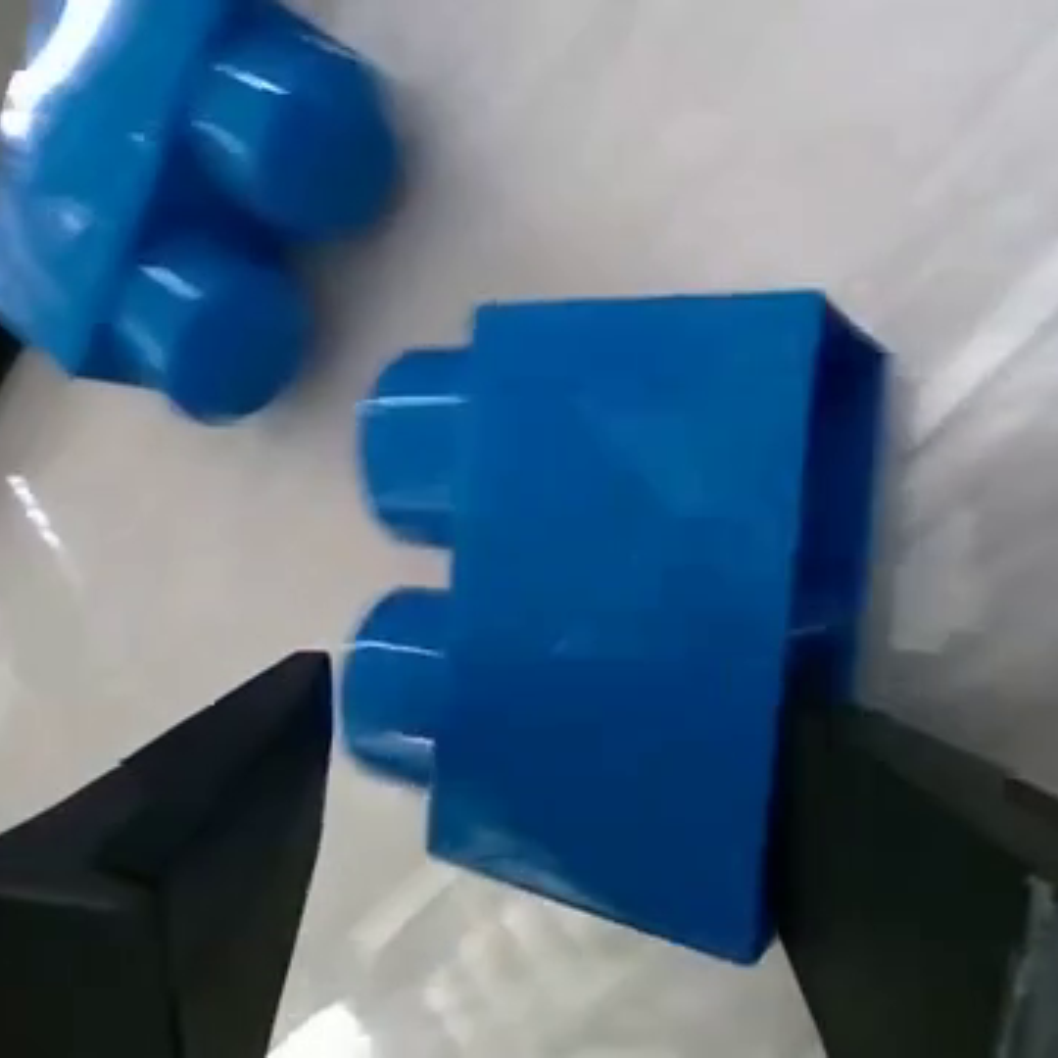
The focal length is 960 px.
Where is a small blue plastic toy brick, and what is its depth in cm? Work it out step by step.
Pixel: (627, 451)
Endpoints: (587, 908), (629, 301)
Span in the image = sqrt((629 - 587)^2 + (908 - 301)^2) = 608 px
True span: about 5.8 cm
Depth = focal length * true span / span in the image = 960 * 5.8 / 608 = 9.2 cm
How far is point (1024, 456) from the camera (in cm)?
10.7
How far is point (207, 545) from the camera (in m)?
0.181
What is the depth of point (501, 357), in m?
0.096
